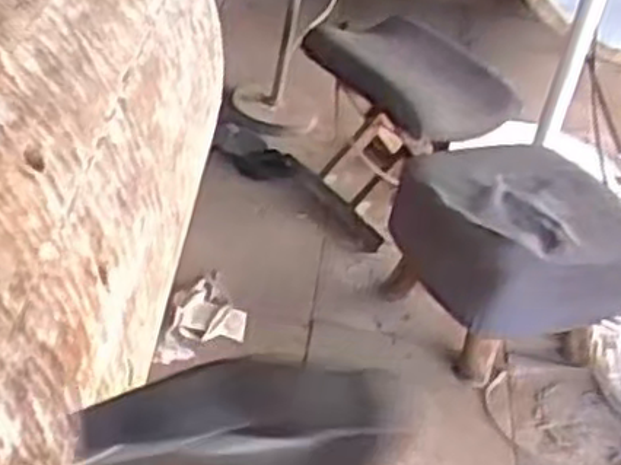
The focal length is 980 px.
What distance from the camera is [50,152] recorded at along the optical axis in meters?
0.607

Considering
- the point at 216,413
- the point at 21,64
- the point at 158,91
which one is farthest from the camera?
the point at 158,91

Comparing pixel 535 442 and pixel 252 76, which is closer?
pixel 535 442

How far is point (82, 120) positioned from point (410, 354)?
34.92 inches

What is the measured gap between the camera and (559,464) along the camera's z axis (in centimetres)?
131.1

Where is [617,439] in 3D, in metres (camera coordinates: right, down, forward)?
(0.417, 0.283, 1.360)

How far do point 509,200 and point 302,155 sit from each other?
1.938ft

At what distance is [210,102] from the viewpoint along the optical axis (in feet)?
3.303

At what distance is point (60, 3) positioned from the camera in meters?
0.703

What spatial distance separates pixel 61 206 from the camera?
597mm

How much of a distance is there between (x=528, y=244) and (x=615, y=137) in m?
0.820

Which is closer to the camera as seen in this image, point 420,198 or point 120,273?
point 120,273

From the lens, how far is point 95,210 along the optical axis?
0.637 metres

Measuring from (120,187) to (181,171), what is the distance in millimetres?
166

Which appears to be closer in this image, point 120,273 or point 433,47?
point 120,273

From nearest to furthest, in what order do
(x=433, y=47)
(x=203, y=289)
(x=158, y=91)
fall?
(x=158, y=91) < (x=203, y=289) < (x=433, y=47)

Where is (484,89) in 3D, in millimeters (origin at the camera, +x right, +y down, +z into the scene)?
(276, -227, 1619)

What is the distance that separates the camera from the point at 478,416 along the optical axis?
137.5 centimetres

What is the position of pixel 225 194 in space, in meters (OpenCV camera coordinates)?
(-0.144, -0.063, 1.658)

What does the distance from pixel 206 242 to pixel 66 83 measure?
88.5 cm

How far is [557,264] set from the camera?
4.225ft

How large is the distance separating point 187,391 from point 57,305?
1.100 feet

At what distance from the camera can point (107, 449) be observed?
0.759 ft
